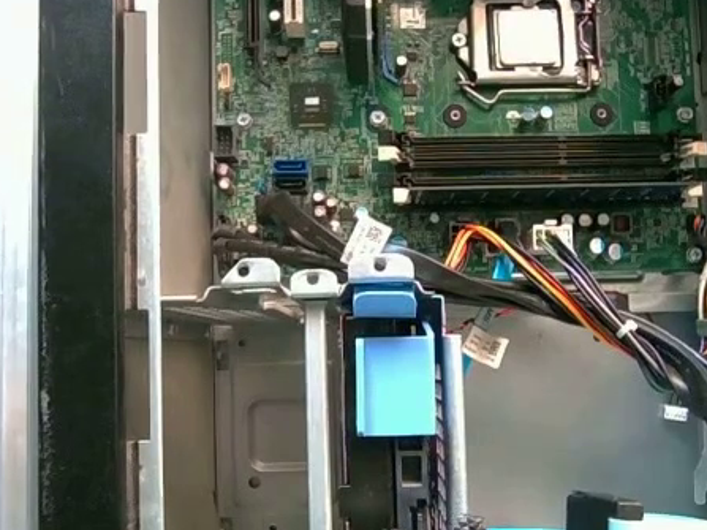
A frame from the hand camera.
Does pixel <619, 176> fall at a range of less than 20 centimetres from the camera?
no

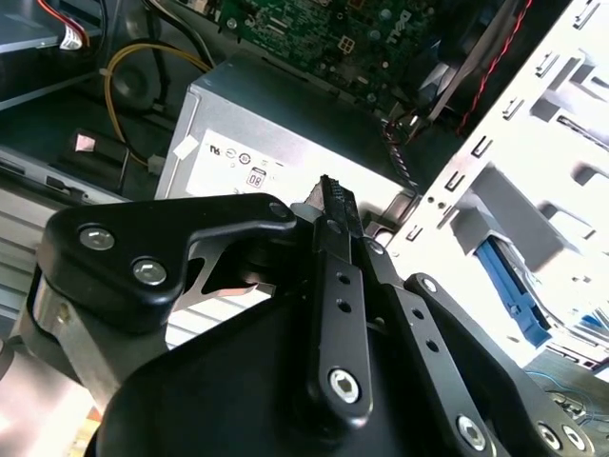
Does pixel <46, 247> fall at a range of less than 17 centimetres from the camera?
yes

